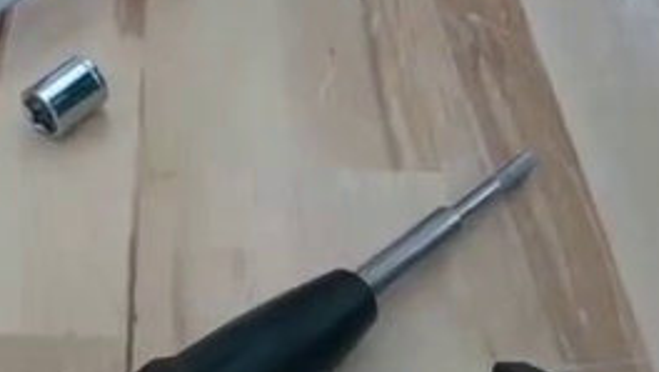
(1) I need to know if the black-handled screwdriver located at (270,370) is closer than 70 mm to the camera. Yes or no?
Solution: no
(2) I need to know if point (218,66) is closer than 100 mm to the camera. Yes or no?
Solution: no
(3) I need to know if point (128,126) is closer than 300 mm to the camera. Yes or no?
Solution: yes
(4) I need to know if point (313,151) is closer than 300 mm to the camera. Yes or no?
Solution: yes
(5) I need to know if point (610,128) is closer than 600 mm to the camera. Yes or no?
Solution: yes
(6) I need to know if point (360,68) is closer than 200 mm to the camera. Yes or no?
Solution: no
